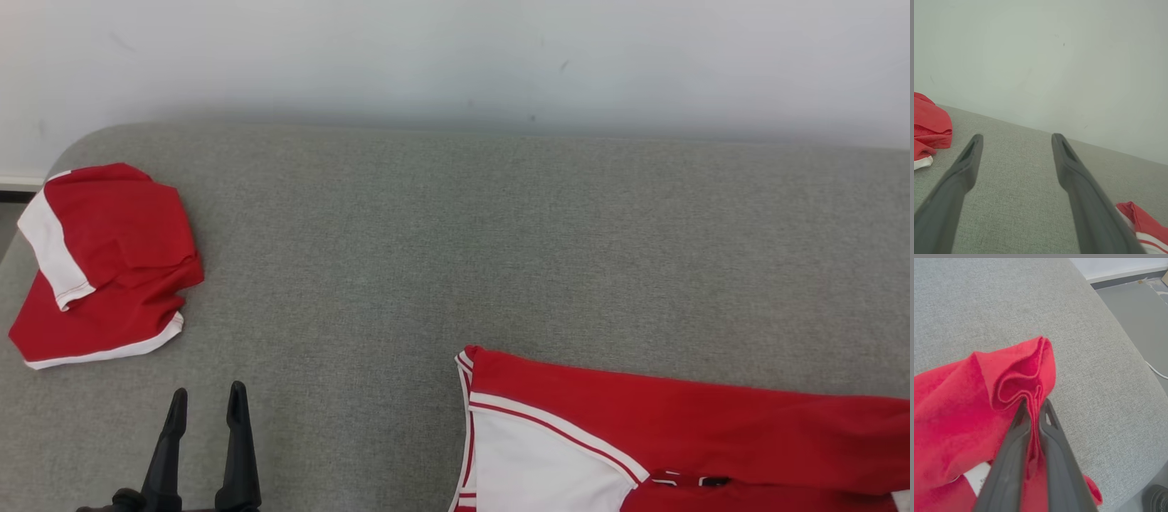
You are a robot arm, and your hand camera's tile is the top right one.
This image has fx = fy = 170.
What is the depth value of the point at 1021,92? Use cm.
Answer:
60.3 cm.
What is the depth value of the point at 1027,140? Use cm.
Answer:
40.1 cm.
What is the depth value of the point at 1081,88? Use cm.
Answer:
62.1 cm.
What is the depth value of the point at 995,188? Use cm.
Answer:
23.8 cm.
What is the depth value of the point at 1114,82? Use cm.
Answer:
62.5 cm.
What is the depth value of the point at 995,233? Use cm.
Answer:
18.6 cm.
